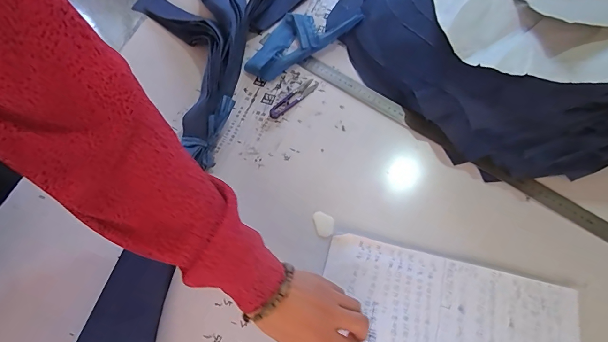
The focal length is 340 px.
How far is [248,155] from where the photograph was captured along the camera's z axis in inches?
21.33

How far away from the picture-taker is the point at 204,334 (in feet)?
1.39

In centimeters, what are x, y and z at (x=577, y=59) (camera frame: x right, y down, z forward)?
(34.1, -13.8, 42.8)

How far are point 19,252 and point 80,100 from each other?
357 mm

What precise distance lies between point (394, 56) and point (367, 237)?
0.31 metres

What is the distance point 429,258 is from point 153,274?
13.87 inches

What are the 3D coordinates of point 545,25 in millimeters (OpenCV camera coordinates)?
(331, -199, 471)

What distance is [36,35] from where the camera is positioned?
21.7cm

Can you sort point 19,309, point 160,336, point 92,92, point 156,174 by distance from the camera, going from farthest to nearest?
point 19,309, point 160,336, point 156,174, point 92,92

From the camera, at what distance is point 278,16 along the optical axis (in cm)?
68.8

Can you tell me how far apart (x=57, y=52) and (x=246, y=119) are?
1.147 ft

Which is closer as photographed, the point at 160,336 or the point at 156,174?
the point at 156,174

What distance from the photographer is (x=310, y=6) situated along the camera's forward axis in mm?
695

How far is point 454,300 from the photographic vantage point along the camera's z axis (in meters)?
0.43

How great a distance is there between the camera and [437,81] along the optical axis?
0.51m

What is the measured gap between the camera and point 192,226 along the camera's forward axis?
31.9 centimetres

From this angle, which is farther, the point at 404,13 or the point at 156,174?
the point at 404,13

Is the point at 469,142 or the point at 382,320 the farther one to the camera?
the point at 469,142

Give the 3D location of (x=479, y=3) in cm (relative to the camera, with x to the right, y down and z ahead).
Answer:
(26.8, -25.6, 52.5)

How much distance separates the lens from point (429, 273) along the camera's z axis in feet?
1.46

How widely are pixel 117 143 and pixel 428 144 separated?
1.418 feet

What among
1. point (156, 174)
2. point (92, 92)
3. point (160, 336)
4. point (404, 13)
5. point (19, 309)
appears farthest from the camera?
point (404, 13)

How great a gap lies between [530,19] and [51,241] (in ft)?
2.48
